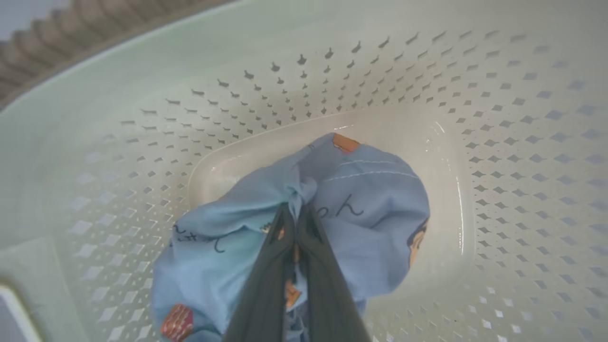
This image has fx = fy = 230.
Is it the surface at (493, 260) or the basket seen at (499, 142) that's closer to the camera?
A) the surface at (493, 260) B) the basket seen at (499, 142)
B
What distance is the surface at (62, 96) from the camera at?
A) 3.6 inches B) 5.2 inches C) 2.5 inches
C
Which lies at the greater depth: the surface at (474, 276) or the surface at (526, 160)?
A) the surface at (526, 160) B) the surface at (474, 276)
B
